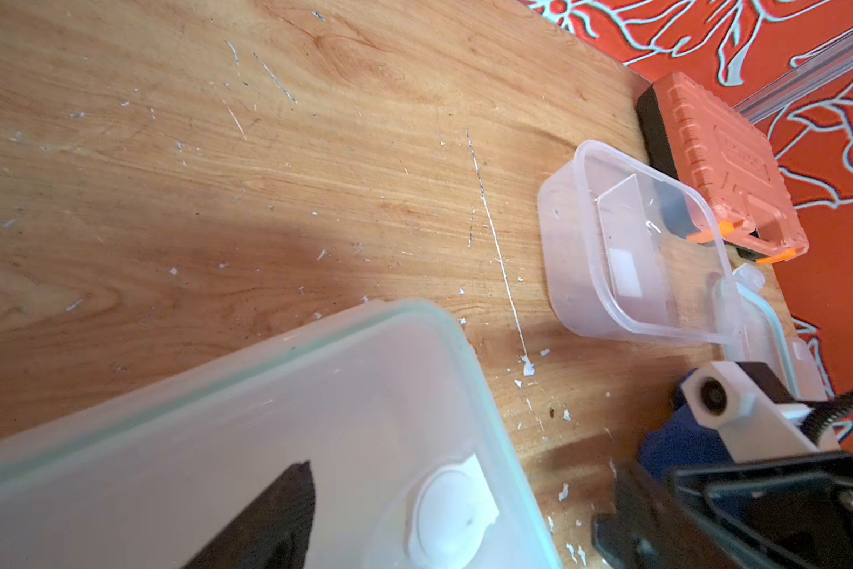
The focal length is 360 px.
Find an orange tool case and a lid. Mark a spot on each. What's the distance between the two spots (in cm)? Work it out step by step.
Orange tool case: at (706, 145), depth ≈ 41.0 cm
Lid: at (73, 512), depth ≈ 12.5 cm
Difference across the image ≈ 46.7 cm
Depth difference = 41.0 − 12.5 = 28.5 cm
Total distance = √(difference across the image² + depth difference²) = √(46.7² + 28.5²) = 54.7 cm
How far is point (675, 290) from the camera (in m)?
0.39
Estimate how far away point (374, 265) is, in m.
0.21
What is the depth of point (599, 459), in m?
0.26
